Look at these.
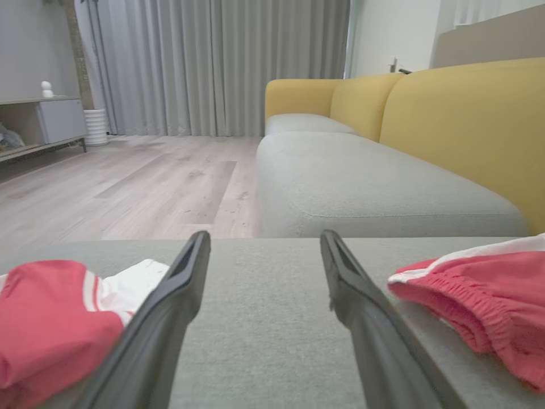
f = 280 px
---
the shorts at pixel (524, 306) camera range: 175mm
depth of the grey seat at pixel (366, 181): 683mm
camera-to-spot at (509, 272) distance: 222mm
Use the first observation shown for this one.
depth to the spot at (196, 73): 3325mm
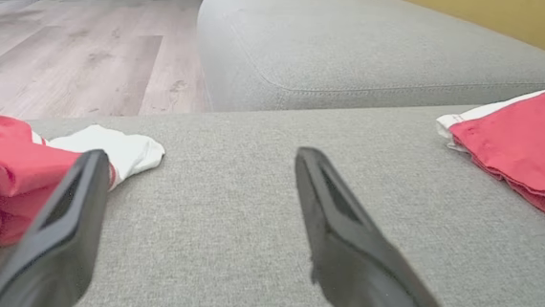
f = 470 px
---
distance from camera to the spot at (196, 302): 238mm
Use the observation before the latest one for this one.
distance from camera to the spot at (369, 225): 567mm
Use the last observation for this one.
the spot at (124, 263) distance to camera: 258mm
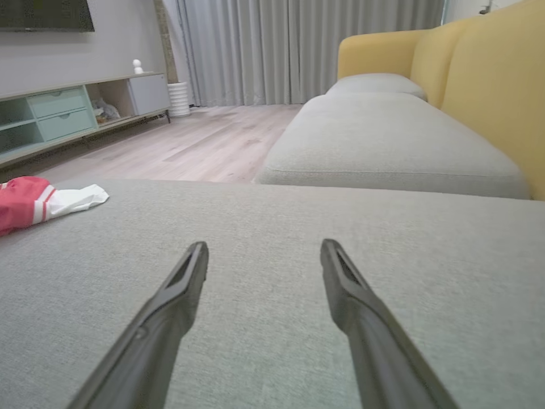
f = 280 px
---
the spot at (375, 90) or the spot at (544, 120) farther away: The spot at (375, 90)
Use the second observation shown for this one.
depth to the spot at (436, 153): 393mm
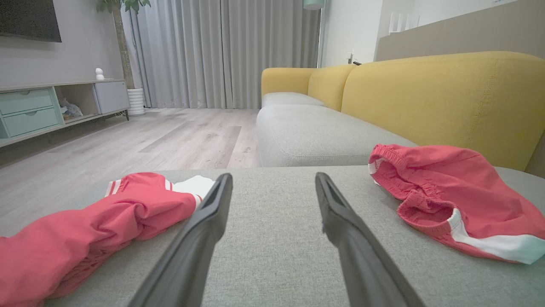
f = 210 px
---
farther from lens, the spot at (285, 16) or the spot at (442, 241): The spot at (285, 16)
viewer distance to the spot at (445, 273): 213mm
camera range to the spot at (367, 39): 1841mm
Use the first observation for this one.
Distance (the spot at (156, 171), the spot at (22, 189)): 807mm
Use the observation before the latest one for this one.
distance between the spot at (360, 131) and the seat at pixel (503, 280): 566mm
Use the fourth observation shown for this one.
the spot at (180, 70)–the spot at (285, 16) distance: 1892mm
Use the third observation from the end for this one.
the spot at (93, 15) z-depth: 2796mm
